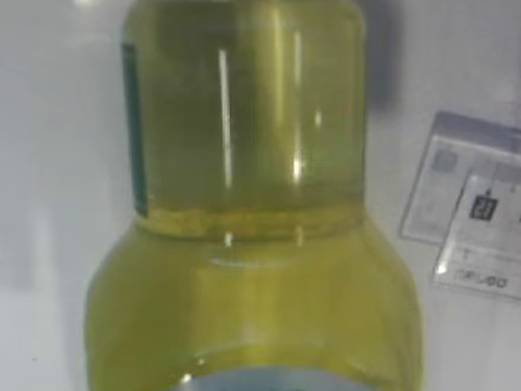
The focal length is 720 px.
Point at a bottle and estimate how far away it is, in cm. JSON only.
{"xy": [252, 327], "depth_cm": 11.0}
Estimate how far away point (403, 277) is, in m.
0.17
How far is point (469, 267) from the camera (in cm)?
17.2
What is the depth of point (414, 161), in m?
0.16
